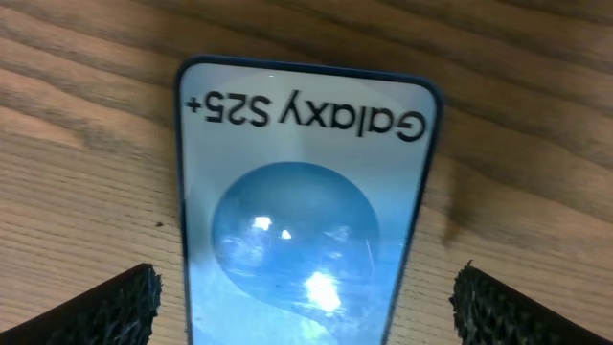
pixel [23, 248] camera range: 5in
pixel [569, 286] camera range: 4in
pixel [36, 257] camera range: 5in
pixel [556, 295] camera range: 4in
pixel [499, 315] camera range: 3in
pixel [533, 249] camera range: 4in
